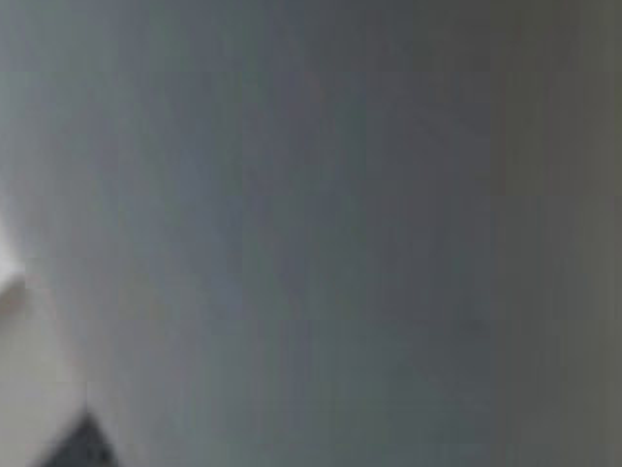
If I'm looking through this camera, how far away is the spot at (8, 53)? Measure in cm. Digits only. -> 4.5
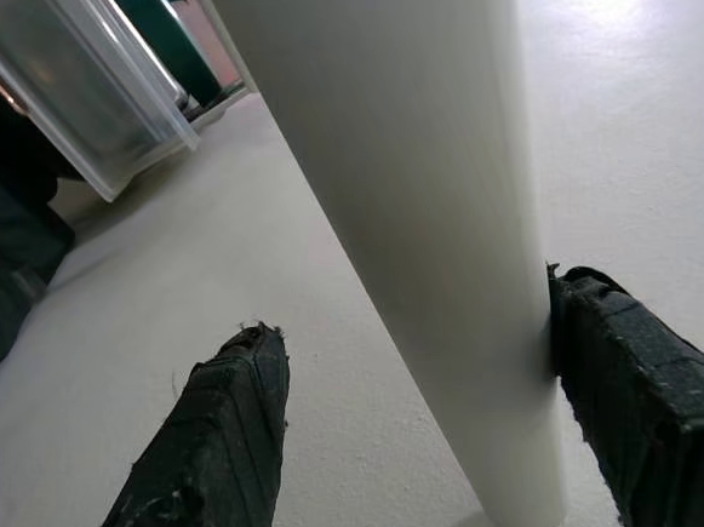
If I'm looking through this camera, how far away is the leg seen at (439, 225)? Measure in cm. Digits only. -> 6.6
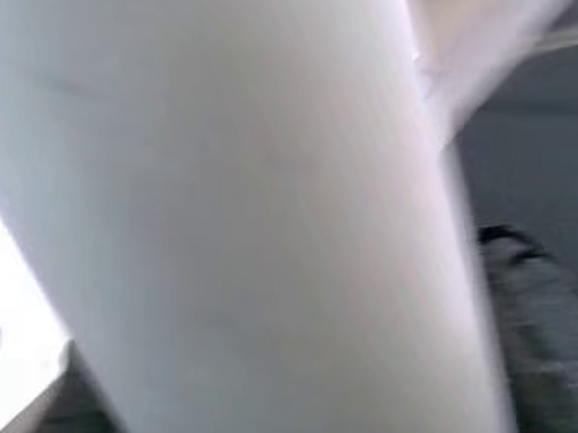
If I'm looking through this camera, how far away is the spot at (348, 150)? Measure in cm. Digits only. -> 4.8
